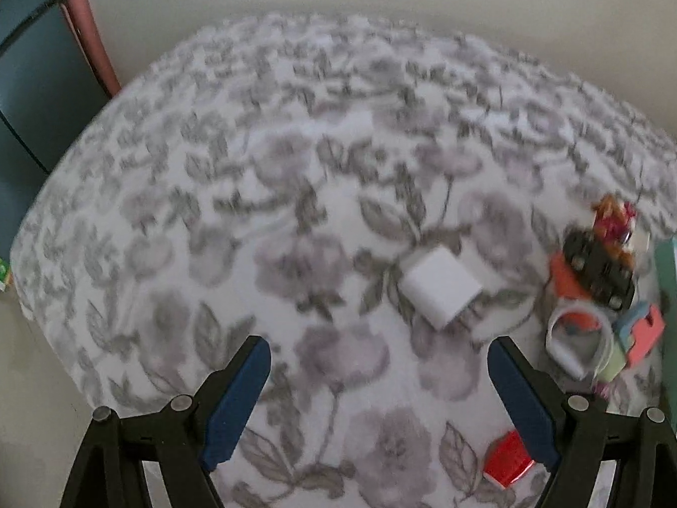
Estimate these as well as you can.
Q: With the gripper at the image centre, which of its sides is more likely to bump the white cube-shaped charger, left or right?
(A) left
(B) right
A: (B) right
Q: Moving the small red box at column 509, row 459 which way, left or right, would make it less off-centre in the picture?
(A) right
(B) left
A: (B) left
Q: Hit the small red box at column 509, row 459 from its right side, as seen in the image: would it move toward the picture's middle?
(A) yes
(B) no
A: (A) yes
